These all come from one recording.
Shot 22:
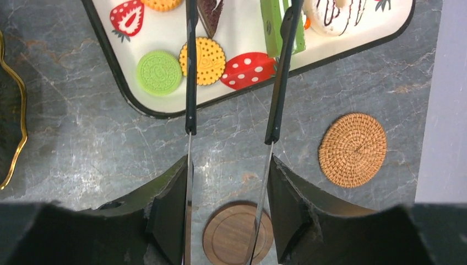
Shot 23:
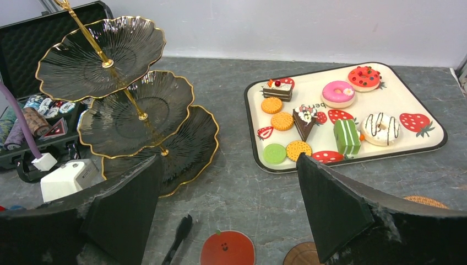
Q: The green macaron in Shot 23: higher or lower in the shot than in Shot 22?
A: lower
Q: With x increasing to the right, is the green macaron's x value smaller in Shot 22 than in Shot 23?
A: yes
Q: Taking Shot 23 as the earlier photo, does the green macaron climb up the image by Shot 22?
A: yes
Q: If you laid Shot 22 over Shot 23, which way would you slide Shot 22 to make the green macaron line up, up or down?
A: down
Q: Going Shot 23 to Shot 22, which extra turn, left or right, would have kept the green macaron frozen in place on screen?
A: left
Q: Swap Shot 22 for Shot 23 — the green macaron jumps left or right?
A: right
